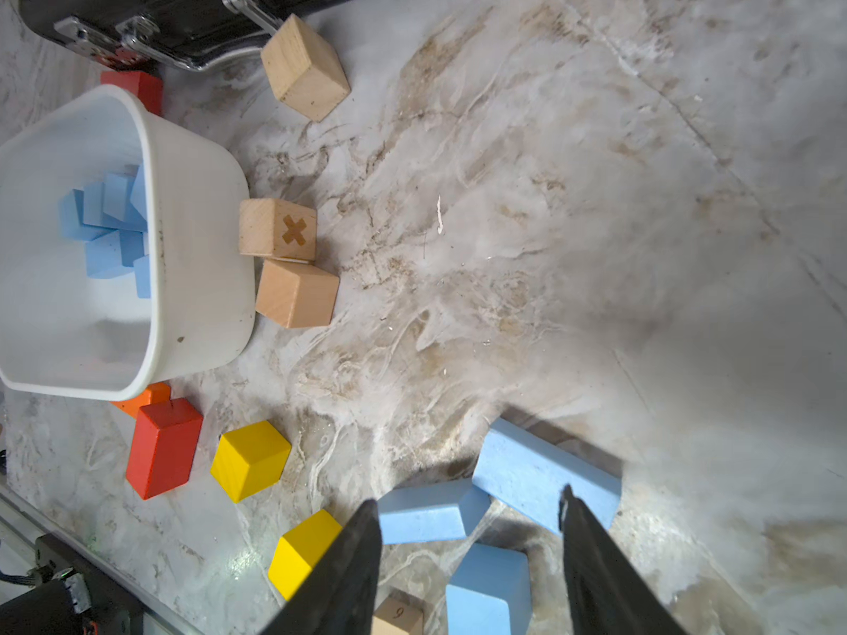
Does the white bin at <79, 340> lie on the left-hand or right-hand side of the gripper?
left

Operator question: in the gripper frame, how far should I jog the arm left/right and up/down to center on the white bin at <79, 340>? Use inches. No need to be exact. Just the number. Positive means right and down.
-14, 3

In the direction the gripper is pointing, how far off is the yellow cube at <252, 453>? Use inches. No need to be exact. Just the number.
4

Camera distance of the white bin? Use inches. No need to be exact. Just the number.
13

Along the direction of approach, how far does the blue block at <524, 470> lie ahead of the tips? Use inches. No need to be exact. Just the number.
2

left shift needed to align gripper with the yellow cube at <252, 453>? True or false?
true

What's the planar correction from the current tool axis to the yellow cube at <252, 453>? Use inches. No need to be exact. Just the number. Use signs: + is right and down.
-5, 3

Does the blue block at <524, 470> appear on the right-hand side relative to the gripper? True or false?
true

